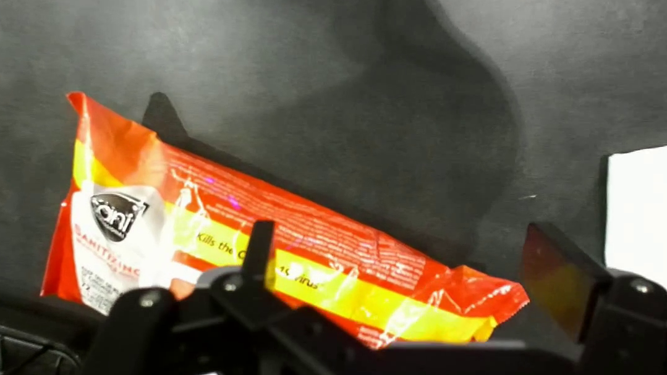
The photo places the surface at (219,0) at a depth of 28.1 cm.
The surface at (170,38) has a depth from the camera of 29.2 cm.
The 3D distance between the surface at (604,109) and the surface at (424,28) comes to 11.2 cm.
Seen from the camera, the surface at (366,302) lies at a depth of 25.3 cm.
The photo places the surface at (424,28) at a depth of 26.6 cm.
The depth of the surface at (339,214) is 28.3 cm.
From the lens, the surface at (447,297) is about 25.1 cm away.
